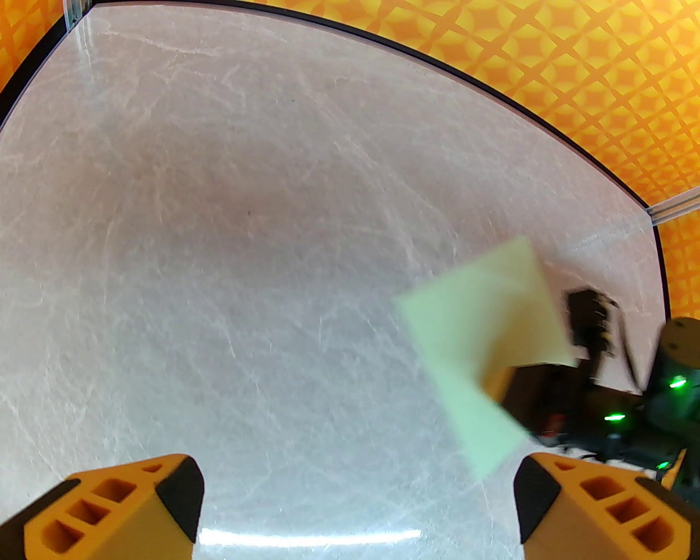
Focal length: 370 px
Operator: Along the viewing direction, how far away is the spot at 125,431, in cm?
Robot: 21.0
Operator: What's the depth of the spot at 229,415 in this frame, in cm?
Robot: 24.2
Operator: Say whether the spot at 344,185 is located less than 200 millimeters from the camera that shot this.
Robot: No
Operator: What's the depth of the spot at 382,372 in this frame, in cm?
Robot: 29.0
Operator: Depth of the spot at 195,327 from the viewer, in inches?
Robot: 9.7
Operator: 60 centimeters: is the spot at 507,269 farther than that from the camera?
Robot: No
